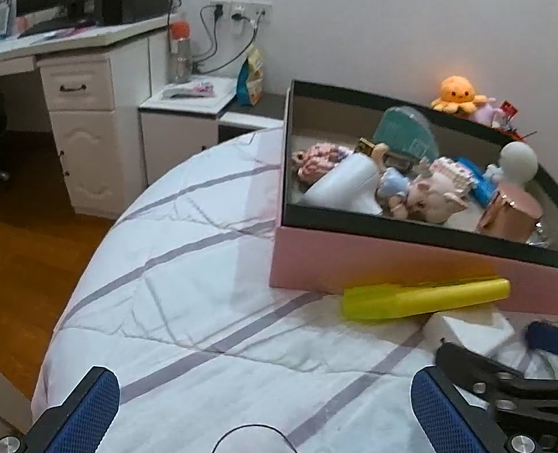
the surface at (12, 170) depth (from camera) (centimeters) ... 150.9
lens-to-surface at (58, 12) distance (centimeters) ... 118.2
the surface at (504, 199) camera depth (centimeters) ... 23.1
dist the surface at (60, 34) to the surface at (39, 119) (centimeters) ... 94.4
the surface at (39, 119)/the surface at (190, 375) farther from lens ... surface at (39, 119)
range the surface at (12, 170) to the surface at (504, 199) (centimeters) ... 207.2
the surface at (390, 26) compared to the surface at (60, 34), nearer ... surface at (60, 34)
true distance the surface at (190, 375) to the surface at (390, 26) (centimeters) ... 139.2
